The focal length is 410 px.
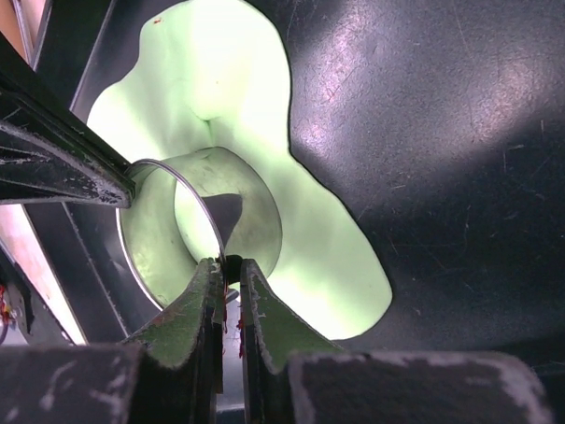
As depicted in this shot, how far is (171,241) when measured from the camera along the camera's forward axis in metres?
0.19

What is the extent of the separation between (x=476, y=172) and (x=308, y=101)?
0.188 feet

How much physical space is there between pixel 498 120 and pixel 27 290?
499 mm

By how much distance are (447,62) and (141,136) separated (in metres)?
0.15

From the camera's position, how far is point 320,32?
129 mm

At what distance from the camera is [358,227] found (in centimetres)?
14.0

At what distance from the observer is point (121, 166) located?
0.538 feet

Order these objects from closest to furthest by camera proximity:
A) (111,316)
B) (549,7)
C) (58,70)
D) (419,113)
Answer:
(549,7)
(419,113)
(58,70)
(111,316)

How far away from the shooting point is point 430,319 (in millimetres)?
133

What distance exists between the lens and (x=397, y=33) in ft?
0.38

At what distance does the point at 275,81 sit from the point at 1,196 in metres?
0.12

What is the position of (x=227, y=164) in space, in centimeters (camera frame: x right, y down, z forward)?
(-2.2, -1.9, 15.9)

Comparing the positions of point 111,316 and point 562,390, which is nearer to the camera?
point 562,390

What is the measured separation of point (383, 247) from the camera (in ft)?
0.45

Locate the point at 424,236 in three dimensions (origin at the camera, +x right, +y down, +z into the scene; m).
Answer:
(0.043, 0.008, 0.127)

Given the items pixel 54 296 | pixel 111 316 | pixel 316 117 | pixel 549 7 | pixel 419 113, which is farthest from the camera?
pixel 54 296

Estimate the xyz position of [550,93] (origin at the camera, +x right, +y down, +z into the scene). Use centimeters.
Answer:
(6.1, -2.7, 9.8)

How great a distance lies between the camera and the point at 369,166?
0.13 meters

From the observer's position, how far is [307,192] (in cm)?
14.9

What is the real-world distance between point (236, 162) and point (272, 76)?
3.7 cm

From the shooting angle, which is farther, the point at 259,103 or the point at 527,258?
the point at 259,103

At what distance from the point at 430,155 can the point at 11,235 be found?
474mm

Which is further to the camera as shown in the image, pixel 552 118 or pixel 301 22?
pixel 301 22
